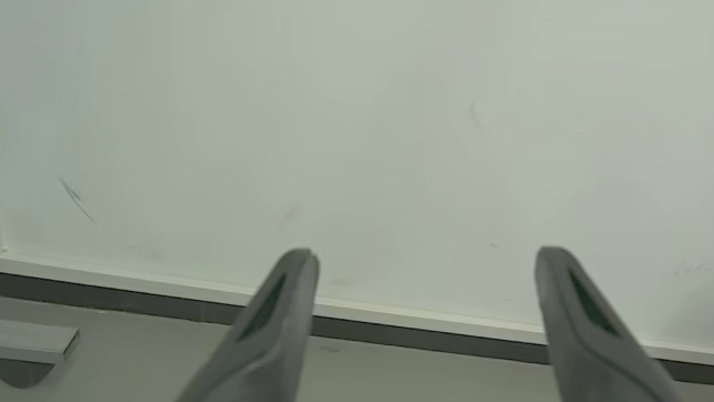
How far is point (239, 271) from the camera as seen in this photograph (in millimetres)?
758

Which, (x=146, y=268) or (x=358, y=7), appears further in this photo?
(x=146, y=268)

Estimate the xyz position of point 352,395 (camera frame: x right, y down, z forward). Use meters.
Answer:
(-0.005, 0.260, 0.716)

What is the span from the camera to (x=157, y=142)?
675 mm

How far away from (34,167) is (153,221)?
0.15m

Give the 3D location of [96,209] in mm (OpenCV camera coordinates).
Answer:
(-331, 11, 724)

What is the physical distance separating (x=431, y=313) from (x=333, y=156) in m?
0.28

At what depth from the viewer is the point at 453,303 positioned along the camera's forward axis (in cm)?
76.6

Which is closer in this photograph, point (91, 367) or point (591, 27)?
point (591, 27)

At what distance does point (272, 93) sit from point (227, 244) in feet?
0.72

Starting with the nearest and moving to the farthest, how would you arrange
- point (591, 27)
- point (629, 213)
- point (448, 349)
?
point (591, 27) < point (629, 213) < point (448, 349)

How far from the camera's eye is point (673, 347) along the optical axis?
779mm

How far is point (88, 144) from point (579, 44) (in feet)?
1.92

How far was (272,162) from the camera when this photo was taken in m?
0.68

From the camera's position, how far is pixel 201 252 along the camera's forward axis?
2.449 ft

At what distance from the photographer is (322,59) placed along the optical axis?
616mm

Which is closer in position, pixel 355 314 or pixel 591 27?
pixel 591 27

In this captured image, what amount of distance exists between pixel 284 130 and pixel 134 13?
0.20m

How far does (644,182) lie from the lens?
0.66 metres

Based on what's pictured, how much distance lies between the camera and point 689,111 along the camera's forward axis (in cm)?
61.3

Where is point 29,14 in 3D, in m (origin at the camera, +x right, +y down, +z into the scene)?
(-0.349, -0.199, 0.614)

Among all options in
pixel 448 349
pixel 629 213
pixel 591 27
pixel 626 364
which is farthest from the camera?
pixel 448 349

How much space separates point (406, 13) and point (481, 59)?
9.7cm
